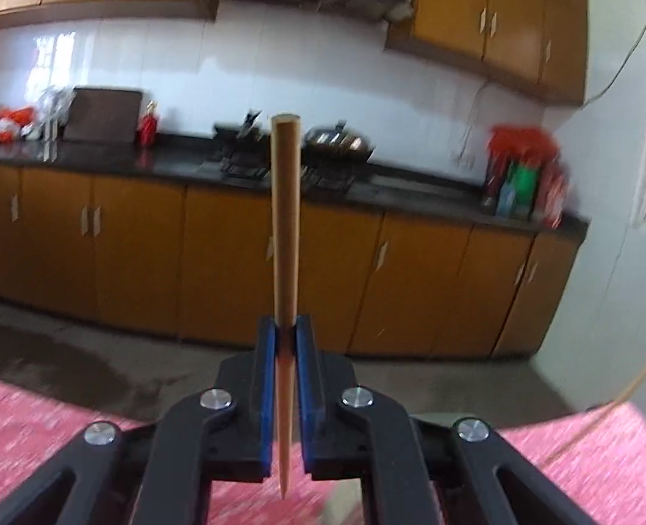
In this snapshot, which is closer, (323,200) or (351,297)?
(323,200)

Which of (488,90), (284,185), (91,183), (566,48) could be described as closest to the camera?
(284,185)

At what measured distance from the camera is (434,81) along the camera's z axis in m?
1.85

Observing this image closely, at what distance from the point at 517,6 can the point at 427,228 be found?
1.28 meters

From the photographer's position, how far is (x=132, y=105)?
1.61m

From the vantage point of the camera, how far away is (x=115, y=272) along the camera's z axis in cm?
139.1

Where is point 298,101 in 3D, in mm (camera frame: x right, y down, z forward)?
(-114, -823, 1792)

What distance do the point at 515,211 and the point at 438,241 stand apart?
68.2 cm

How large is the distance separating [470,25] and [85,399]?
2288mm

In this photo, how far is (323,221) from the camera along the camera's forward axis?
1431mm

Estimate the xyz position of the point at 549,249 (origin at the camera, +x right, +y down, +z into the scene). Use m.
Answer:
(1.152, -0.043, 1.645)

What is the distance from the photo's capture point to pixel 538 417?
58.99 inches

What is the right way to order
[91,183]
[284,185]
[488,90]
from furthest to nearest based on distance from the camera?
[488,90] > [91,183] > [284,185]

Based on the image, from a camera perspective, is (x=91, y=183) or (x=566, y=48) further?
(x=566, y=48)

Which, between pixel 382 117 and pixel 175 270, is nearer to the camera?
pixel 175 270

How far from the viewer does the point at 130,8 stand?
1287 mm

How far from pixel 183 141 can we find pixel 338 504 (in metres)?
1.83

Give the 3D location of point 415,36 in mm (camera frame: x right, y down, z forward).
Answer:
(438, -987, 1408)

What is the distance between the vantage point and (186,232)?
4.496 ft

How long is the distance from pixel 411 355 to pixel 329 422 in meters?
1.81

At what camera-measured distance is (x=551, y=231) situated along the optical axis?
5.317 ft

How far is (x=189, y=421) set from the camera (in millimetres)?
69

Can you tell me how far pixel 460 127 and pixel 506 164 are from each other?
0.34 meters
